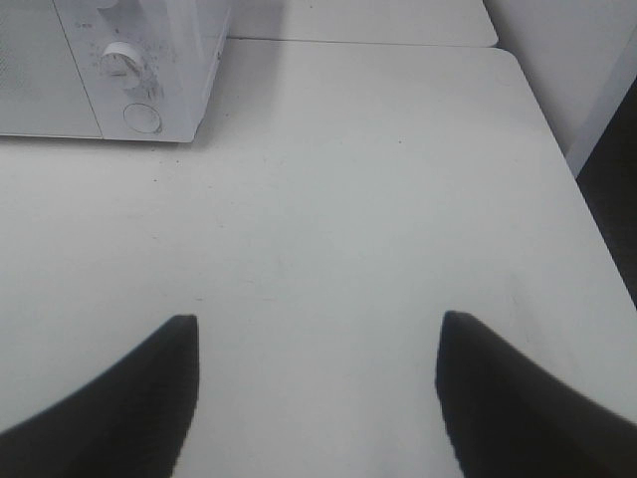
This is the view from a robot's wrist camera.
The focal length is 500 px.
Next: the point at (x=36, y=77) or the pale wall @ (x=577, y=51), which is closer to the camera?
point at (x=36, y=77)

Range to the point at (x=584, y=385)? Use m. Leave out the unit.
0.372

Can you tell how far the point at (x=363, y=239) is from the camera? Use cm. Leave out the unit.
45.8

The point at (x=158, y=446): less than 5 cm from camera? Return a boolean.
false

